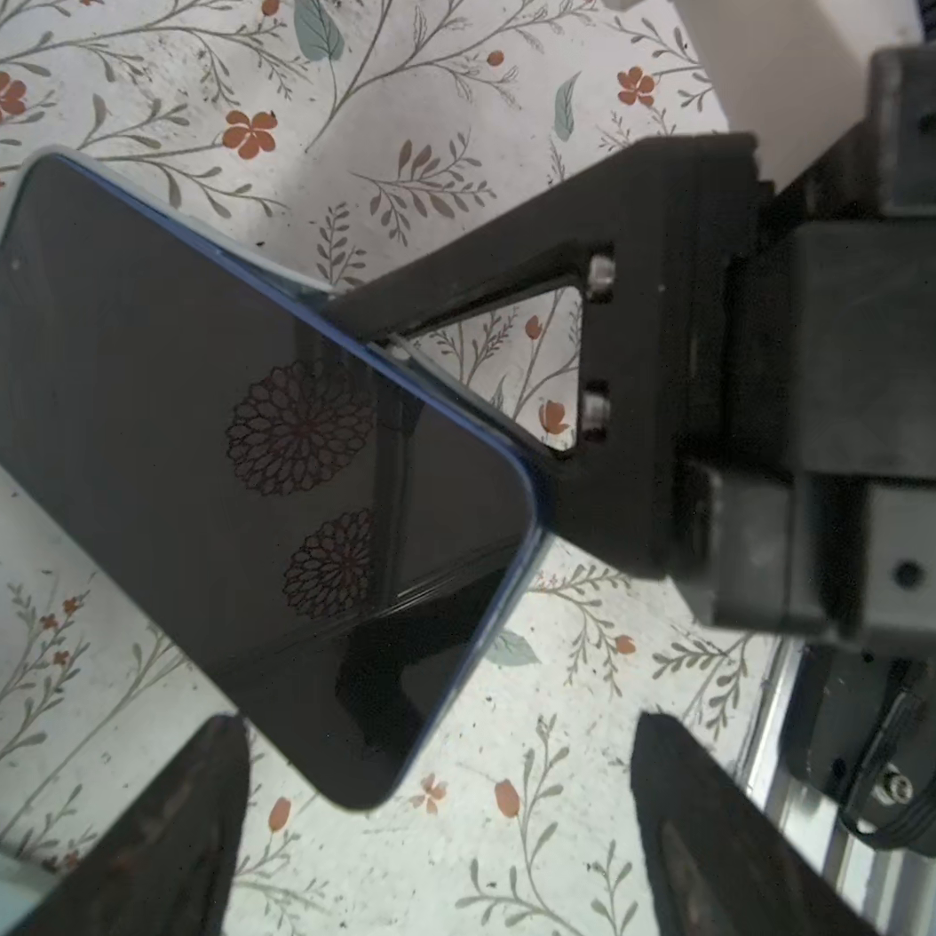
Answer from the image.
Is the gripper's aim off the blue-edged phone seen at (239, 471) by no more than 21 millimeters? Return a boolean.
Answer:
False
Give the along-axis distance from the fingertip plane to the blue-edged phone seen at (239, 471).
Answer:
2 inches.
